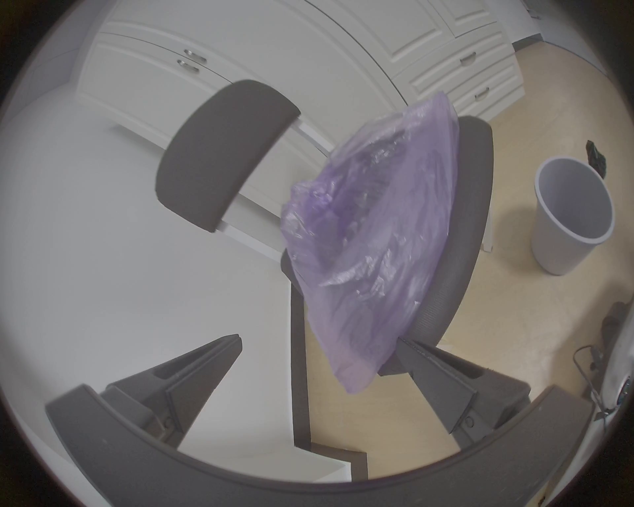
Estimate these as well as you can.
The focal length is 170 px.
Query: Along the optical axis, what's the offset from the spot at (x=418, y=303) to the spot at (x=358, y=209)? (Unit: centimetres)
Result: How much farther the spot at (x=358, y=209) is than the spot at (x=418, y=303) from the camera: 14.0 cm.
Query: Along the optical axis, what's the offset from the spot at (x=430, y=313) to the spot at (x=226, y=298)? (Unit: centimetres)
Result: How much farther the spot at (x=226, y=298) is than the spot at (x=430, y=313) from the camera: 54.8 cm.
Query: How far away from the viewer does the spot at (x=207, y=272) sit? (Unit: centimetres)
Result: The distance from the camera to the spot at (x=207, y=272) is 67.1 cm.
Query: Depth to the spot at (x=446, y=311), please. (Unit: centimetres)
Result: The image puts the spot at (x=446, y=311) at a depth of 12.3 cm.
Query: I want to know how far the spot at (x=299, y=397) is from the camera. (Unit: centimetres)
Result: The camera depth at the spot at (x=299, y=397) is 62.7 cm.
Query: Distance between the spot at (x=299, y=397) and the spot at (x=418, y=303) please
(Unit: centimetres)
Result: The direct distance between the spot at (x=299, y=397) and the spot at (x=418, y=303) works out to 79.5 cm.
